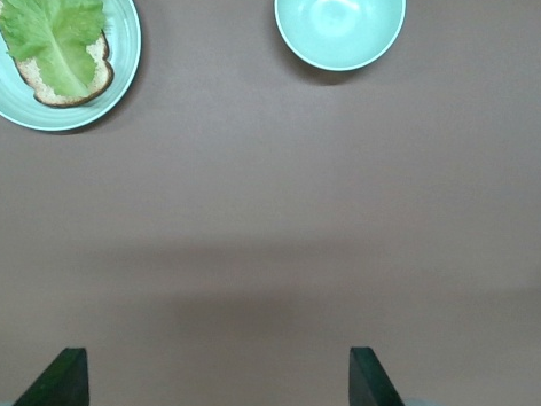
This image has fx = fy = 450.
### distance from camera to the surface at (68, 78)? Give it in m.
Looks like 0.451 metres.

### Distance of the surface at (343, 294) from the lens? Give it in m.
Looks like 0.546 metres.

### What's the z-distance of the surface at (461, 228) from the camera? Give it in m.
Maybe 0.547 metres.

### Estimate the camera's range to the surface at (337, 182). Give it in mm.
530 millimetres.

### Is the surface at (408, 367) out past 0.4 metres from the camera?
Yes

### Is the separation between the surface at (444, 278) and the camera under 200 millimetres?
No

